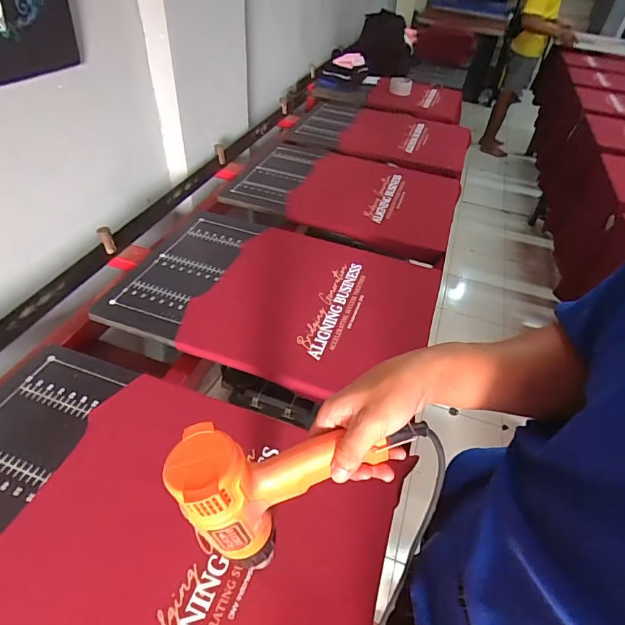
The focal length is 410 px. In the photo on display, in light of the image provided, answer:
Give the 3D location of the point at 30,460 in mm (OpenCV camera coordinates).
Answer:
(-377, 198, 553)

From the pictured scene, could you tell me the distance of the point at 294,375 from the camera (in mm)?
688

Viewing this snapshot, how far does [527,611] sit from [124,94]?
3.727ft

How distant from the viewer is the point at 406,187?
1.230 m

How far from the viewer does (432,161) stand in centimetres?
144.2

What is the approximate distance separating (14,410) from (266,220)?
689 millimetres

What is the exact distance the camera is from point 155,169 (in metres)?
1.145

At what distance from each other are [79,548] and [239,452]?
0.300 m

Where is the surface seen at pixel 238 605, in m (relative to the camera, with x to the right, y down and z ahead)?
(-0.080, 0.315, 0.445)

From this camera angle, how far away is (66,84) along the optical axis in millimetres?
790

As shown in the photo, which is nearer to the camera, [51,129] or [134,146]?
[51,129]

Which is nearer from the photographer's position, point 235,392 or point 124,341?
point 124,341

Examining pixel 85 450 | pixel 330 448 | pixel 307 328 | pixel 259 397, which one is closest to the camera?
pixel 330 448

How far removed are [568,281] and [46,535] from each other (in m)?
1.500

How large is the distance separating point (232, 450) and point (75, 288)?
0.685 m

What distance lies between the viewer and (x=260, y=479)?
358 mm

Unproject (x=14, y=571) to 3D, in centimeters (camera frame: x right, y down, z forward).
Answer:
(-33.0, 28.6, 45.8)

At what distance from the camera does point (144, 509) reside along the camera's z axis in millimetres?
523

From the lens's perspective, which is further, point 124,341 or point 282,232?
point 282,232

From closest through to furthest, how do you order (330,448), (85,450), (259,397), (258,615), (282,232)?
(330,448)
(258,615)
(85,450)
(282,232)
(259,397)

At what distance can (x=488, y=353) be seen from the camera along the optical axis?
398 mm

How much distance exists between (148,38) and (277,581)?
3.624 feet

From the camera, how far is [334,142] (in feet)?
4.988
